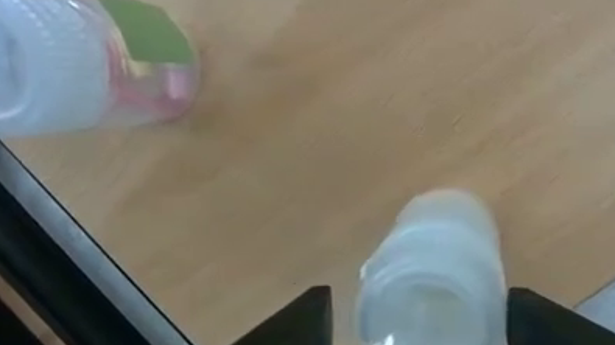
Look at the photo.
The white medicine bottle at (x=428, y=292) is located 0.5 cm from the end effector's fingertips.
